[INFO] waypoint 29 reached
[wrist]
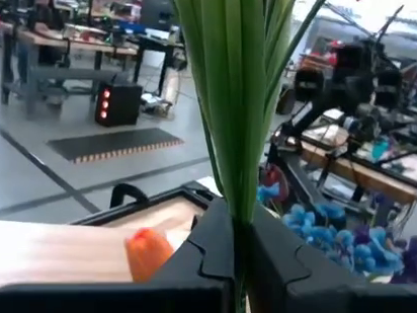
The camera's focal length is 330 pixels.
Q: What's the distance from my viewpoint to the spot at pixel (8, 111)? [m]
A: 3.30 meters.
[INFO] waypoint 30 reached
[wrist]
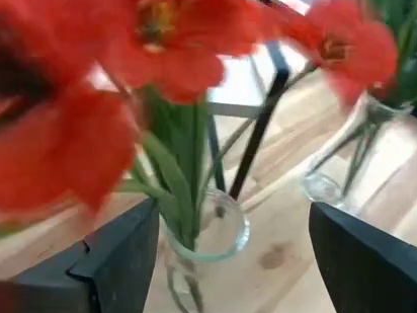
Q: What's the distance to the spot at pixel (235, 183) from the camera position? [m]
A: Close to 0.31 meters.
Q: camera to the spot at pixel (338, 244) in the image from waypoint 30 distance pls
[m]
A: The camera is 0.09 meters from the spot at pixel (338, 244) in the image from waypoint 30.
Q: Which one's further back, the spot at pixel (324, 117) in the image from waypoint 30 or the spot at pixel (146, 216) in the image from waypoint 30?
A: The spot at pixel (324, 117) in the image from waypoint 30 is further.
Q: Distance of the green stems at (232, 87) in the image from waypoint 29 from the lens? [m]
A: Close to 0.09 meters.
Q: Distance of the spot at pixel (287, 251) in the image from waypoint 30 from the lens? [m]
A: Roughly 0.33 meters.
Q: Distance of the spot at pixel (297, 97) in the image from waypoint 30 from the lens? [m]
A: I'd estimate 0.53 meters.
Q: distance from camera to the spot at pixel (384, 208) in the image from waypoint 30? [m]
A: About 0.40 meters.
